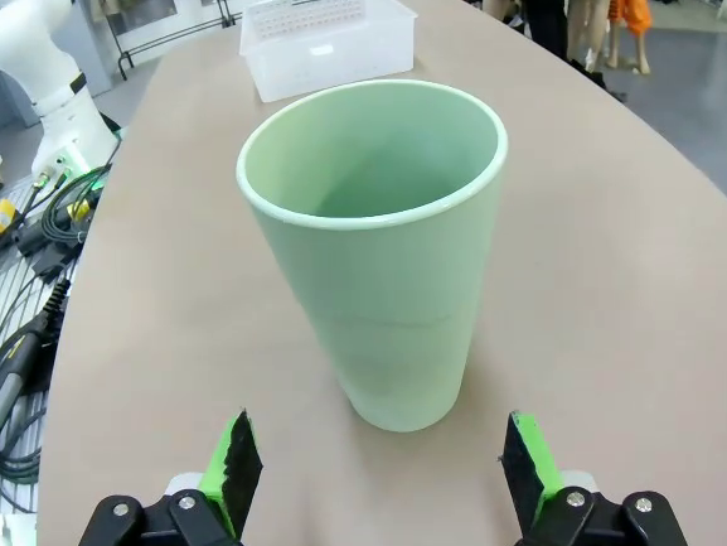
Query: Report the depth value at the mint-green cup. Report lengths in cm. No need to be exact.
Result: 20 cm
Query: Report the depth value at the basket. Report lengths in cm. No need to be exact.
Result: 46 cm
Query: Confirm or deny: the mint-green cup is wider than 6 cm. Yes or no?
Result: Yes
